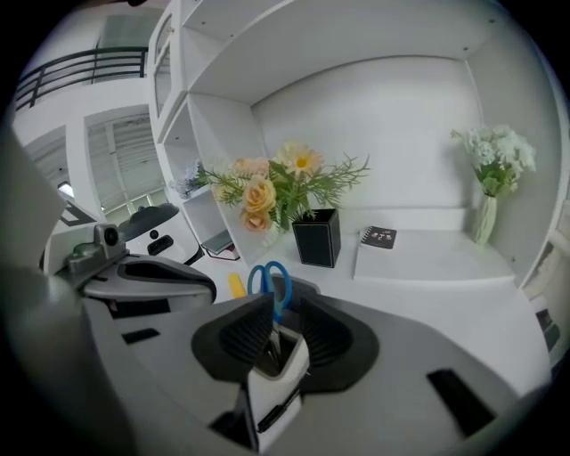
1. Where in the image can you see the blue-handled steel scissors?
column 269, row 280
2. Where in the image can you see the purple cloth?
Not found.
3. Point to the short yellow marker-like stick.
column 236, row 285
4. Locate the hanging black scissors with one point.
Not in frame.
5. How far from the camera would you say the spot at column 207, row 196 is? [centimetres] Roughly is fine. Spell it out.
Fifty-two centimetres.
